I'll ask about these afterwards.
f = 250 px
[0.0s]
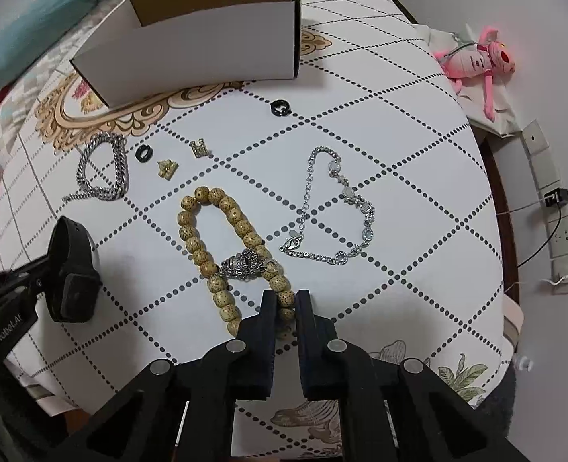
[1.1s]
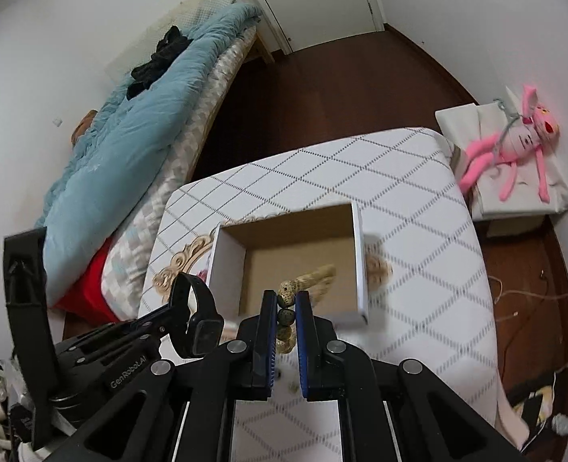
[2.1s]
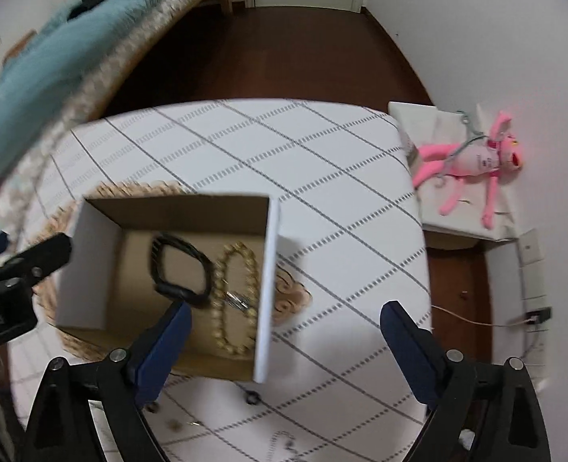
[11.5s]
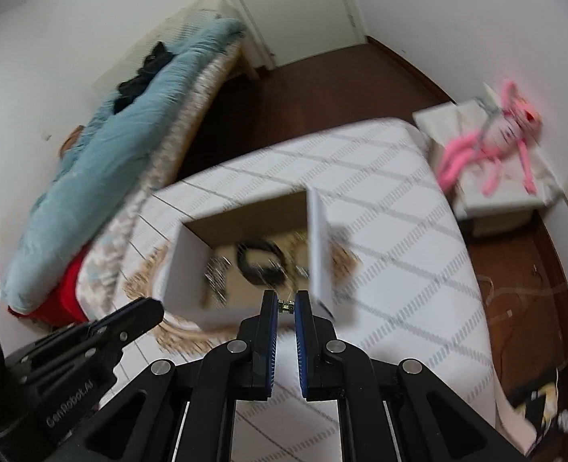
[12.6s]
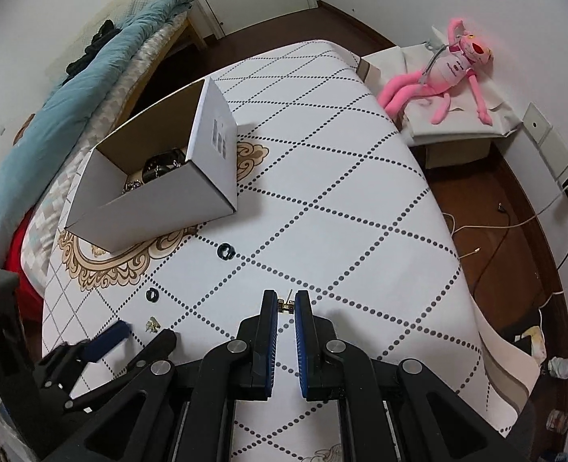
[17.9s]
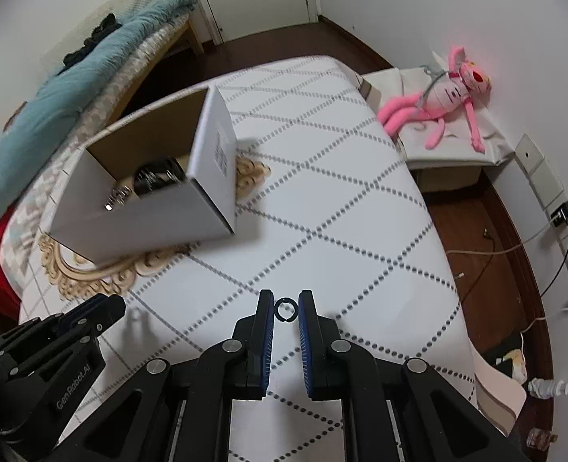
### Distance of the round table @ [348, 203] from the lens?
Around 7.2 in.

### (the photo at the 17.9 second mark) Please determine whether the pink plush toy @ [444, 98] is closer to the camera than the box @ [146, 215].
No.

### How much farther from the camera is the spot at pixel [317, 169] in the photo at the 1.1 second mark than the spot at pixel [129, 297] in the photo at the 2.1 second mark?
7.4 in.

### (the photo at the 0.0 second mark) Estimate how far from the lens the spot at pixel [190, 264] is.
Around 5.2 in.

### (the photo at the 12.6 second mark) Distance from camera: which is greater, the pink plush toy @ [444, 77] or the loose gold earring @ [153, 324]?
The pink plush toy.

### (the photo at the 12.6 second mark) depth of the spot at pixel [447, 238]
Around 5.7 in.

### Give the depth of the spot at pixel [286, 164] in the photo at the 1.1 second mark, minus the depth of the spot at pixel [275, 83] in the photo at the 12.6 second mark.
5.9 in.

